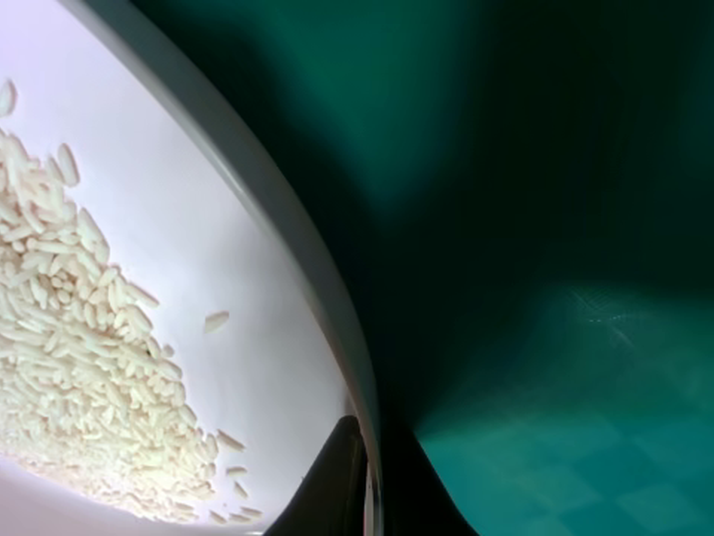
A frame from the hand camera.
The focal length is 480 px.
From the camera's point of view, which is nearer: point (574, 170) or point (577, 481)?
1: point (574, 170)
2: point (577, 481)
1: point (574, 170)
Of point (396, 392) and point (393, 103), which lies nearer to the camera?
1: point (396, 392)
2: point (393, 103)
2: point (393, 103)
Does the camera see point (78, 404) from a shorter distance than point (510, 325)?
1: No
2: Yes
1: No
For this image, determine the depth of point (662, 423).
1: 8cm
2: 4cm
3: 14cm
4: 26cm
1: 8cm
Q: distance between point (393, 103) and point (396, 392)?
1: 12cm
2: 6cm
2: 6cm
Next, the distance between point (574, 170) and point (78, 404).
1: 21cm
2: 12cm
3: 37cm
2: 12cm
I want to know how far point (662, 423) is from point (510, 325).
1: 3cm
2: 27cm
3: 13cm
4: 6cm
1: 3cm
